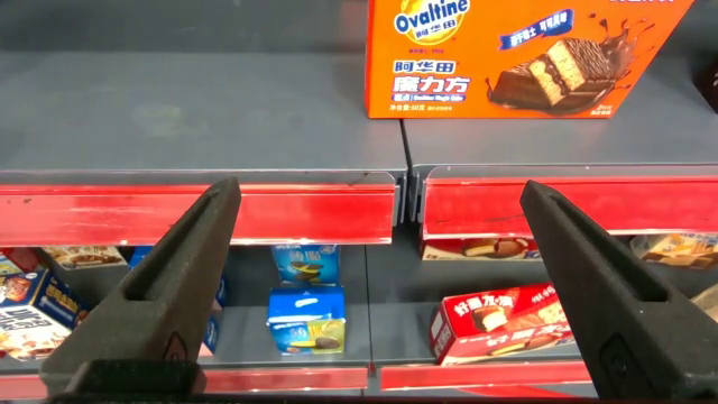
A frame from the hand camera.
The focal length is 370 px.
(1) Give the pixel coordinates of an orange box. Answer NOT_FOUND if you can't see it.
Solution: (516, 56)
